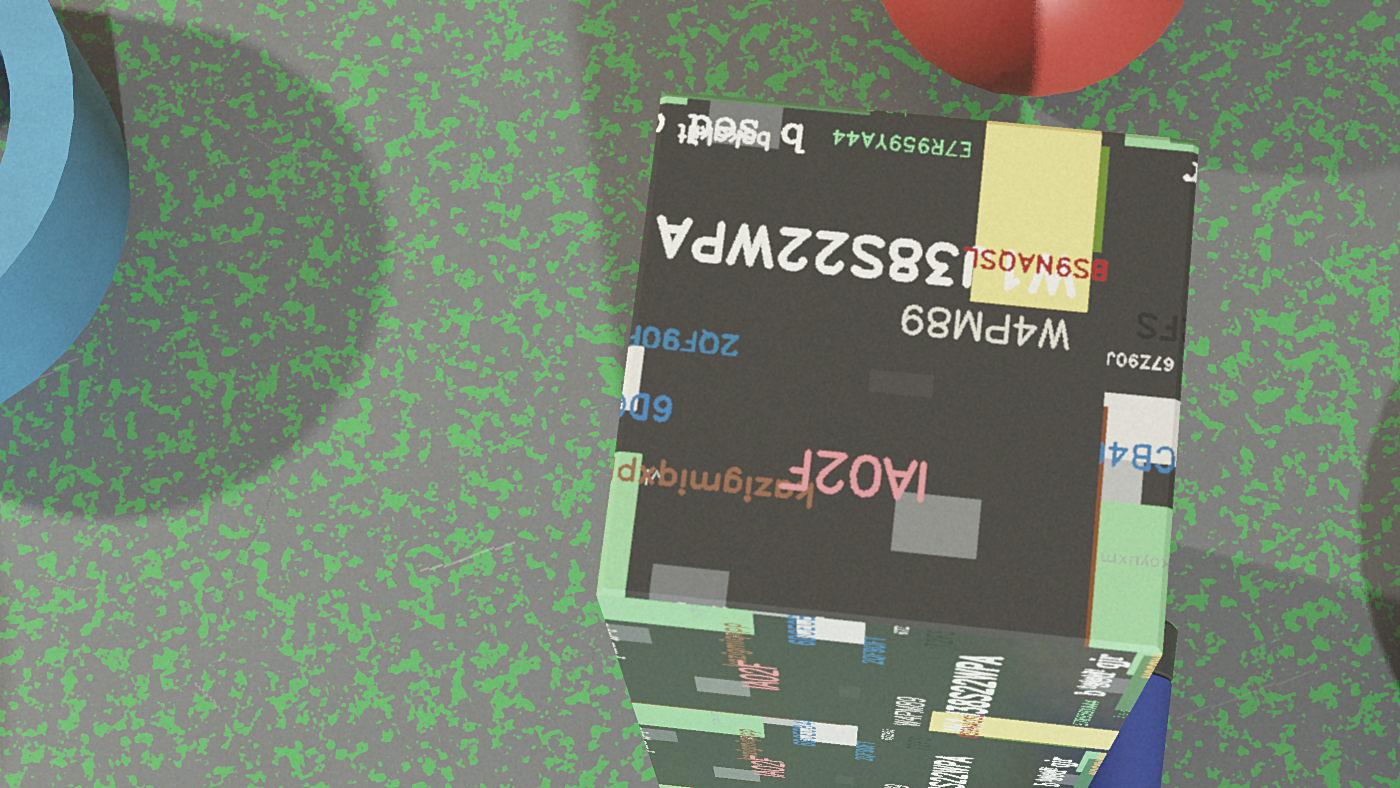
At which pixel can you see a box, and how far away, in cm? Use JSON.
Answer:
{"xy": [896, 445], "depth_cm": 37.2}

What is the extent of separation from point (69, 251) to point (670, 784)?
0.17 metres

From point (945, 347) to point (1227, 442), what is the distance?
21.7 centimetres

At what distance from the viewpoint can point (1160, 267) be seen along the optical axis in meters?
0.38

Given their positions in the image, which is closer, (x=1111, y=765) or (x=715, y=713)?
(x=715, y=713)

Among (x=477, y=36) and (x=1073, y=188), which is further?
(x=477, y=36)

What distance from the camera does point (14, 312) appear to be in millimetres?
564

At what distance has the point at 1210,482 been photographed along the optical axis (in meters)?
0.58

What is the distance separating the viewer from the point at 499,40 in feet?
2.00

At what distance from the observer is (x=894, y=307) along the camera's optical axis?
0.38 metres

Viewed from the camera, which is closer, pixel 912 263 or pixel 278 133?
pixel 912 263

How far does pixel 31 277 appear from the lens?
0.56m

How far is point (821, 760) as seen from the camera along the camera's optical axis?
0.47 m

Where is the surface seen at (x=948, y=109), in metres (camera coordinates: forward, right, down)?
(0.602, 0.052, -0.060)

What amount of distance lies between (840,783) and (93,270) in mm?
199

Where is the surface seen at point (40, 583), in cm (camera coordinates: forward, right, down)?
(58.0, -13.3, 3.8)

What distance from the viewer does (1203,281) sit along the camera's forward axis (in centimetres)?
58.9

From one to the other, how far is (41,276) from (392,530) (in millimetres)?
86
